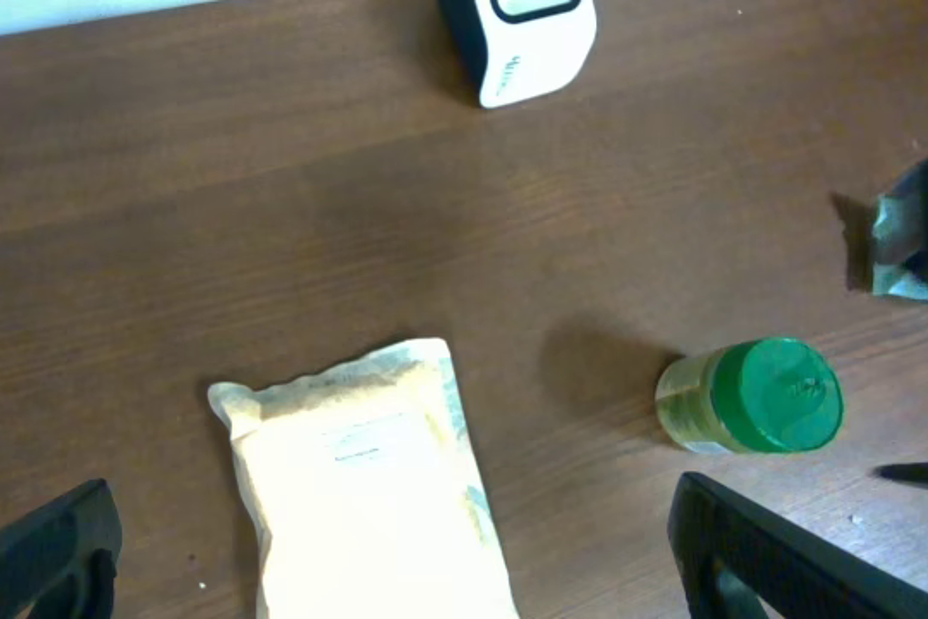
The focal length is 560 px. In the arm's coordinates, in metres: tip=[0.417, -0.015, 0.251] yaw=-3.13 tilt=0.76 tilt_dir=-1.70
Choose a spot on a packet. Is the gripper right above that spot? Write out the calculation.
Packet: at (356, 465)
Going straight down, the gripper lands at: (340, 487)
Gap right in the image ≈ 0.009 m
Gap up in the image ≈ 0.012 m
Image right, in the arm's axes = (cos(yaw), sin(yaw)) = (cos(-3.13), sin(-3.13)) = (-1.000, -0.012)
Image up, in the arm's axes = (-sin(yaw), cos(yaw)) = (0.012, -1.000)
Move = gap right × image right + gap up × image up = 0.009 × (-1.000, -0.012) + 0.012 × (0.012, -1.000) = (-0.009, -0.012) m
New position = tip + move = (0.417, -0.015) + (-0.009, -0.012) = (0.408, -0.027) m
Length of the move = √((-0.009)² + (-0.012)²) = 0.015 m
Lined up (within 0.02 m)? 0.015 < 0.02, so yes
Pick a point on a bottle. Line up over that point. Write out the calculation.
Bottle: at (750, 398)
Going straight down, the gripper lands at: (340, 487)
Gap right in the image ≈ 0.222 m
Gap up in the image ≈ 0.049 m
Image right, in the arm's axes = (cos(yaw), sin(yaw)) = (cos(-3.13), sin(-3.13)) = (-1.000, -0.012)
Image up, in the arm's axes = (-sin(yaw), cos(yaw)) = (0.012, -1.000)
Move = gap right × image right + gap up × image up = 0.222 × (-1.000, -0.012) + 0.049 × (0.012, -1.000) = (-0.221, -0.052) m
New position = tip + move = (0.417, -0.015) + (-0.221, -0.052) = (0.196, -0.067) m
Length of the move = √((-0.221)² + (-0.052)²) = 0.227 m
Lined up before the move (within 0.02 m)? 0.227 ≥ 0.02, so no
